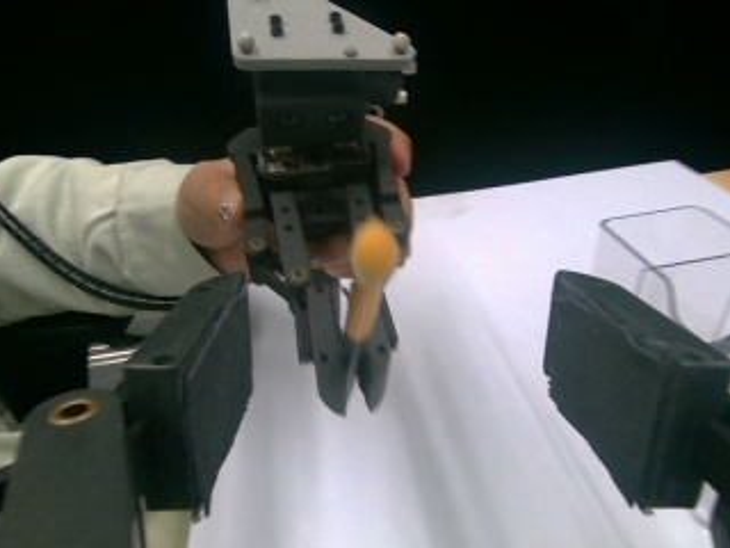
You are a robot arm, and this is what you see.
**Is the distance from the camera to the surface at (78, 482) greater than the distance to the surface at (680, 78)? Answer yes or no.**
no

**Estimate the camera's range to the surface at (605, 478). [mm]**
263 millimeters

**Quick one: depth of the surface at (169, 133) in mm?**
1037 millimeters

